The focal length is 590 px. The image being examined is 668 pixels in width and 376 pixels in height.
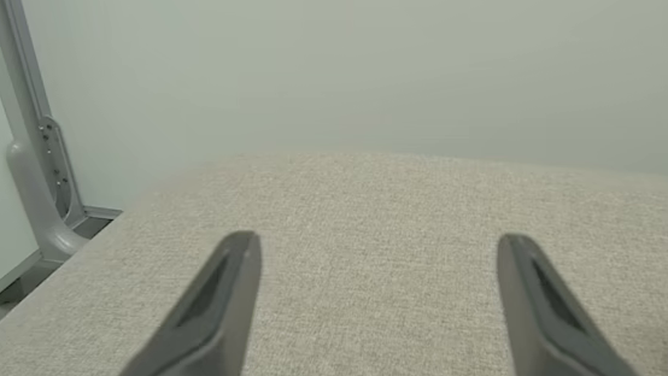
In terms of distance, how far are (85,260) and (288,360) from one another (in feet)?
0.60

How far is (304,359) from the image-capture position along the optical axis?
0.28 metres

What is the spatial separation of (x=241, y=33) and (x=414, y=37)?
233 mm

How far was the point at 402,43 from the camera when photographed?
0.76m

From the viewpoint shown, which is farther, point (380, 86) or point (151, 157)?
point (151, 157)

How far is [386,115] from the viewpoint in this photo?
0.80 meters

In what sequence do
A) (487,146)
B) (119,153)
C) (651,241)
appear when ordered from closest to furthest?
(651,241), (487,146), (119,153)

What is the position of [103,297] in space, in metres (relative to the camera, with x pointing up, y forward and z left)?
(-0.064, 0.345, 0.135)

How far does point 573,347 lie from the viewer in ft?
0.26

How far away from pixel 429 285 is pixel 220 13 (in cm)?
59.6

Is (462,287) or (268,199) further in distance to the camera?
(268,199)

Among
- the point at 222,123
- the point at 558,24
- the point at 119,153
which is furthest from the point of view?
the point at 119,153

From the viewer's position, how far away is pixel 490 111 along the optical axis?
0.76 meters

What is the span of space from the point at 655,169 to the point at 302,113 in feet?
1.54

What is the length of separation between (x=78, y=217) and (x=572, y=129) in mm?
788

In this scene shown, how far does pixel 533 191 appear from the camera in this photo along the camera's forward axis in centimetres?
41.8

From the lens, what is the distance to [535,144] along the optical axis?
763mm

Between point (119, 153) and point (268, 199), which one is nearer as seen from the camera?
point (268, 199)

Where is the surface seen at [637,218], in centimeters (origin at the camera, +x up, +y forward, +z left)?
(-2.0, 37.5, -19.7)

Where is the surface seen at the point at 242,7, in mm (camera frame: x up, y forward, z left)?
(237, 791, 119)

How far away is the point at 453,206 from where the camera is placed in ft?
1.31

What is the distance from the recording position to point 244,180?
0.47m

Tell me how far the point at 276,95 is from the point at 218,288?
2.496 feet
